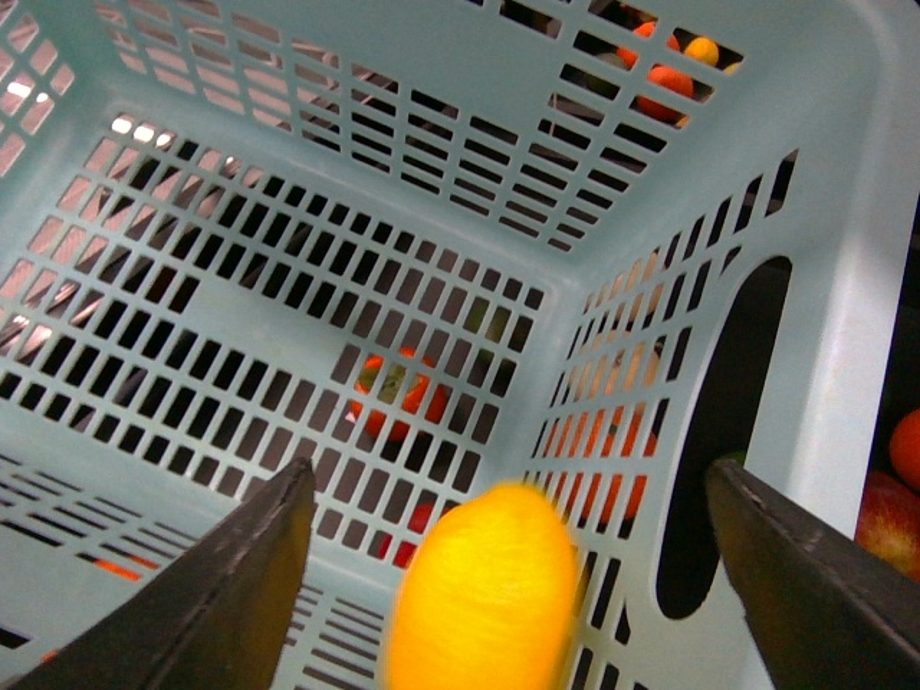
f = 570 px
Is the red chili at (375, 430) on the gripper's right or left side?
Pretty sure it's left.
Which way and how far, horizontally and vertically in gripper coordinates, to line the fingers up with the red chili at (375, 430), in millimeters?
Move the gripper 57 millimeters left and 132 millimeters down.
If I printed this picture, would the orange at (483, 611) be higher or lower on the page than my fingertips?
The orange at (483, 611) is lower in the picture.
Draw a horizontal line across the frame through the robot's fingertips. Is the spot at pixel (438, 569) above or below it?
The spot at pixel (438, 569) appears below the robot's fingertips in the frame.
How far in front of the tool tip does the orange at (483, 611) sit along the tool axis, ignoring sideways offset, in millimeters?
The orange at (483, 611) is 42 millimeters ahead.
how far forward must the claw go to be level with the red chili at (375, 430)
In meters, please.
Something like 0.184 meters.
